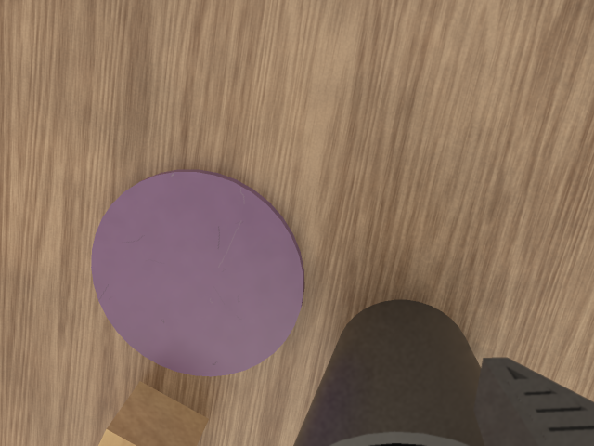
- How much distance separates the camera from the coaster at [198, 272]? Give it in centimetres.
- 23.9 cm.
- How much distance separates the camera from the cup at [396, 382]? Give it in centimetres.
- 16.7 cm.
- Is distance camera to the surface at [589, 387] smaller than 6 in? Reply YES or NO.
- NO.
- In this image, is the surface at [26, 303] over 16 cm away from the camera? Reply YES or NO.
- YES.
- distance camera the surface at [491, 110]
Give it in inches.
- 8.3 in.
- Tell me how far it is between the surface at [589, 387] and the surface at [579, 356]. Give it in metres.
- 0.014 m.
